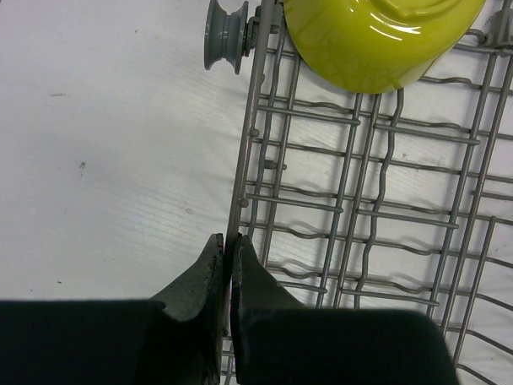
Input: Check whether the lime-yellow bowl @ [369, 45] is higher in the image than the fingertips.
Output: yes
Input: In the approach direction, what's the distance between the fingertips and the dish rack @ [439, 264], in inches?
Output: 1.6 inches
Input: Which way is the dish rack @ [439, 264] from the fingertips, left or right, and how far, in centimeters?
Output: 14.5 centimeters to the right
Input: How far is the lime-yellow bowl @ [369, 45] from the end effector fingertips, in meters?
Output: 0.125 meters
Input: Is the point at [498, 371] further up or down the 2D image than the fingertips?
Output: down
